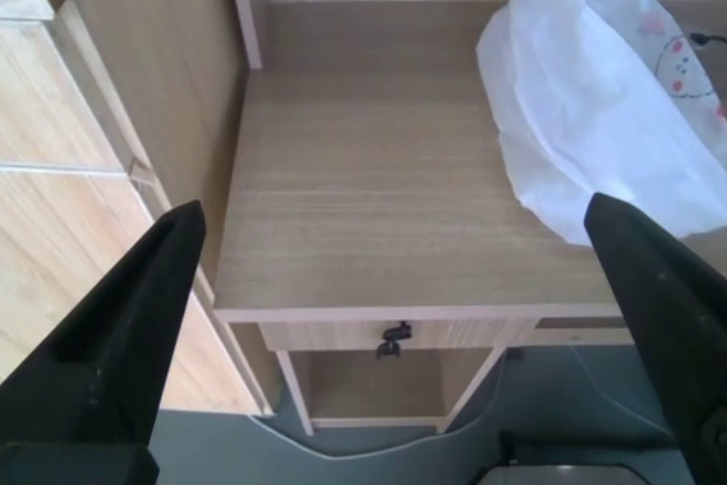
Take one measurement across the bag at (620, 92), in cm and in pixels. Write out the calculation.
Physical size ~ 22.0 cm
Edges: (503, 145), (697, 58)
Size in the image = sqrt((697 - 503)**2 + (145 - 58)**2) = 213 px
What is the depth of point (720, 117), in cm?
48.5
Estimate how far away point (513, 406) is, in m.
1.036
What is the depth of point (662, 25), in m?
0.525
